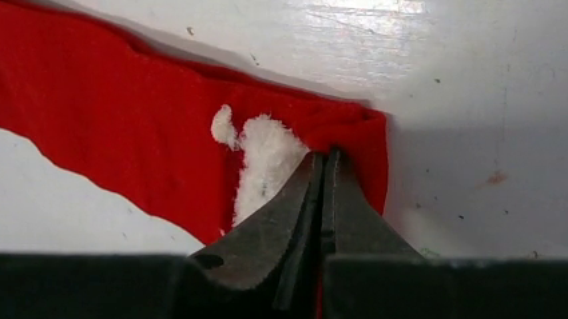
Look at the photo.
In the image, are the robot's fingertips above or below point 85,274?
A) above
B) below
A
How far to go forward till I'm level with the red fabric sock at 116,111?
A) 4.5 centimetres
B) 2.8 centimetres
A
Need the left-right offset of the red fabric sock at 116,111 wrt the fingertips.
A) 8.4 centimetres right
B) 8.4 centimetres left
B
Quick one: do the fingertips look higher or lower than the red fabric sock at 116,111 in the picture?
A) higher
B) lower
B
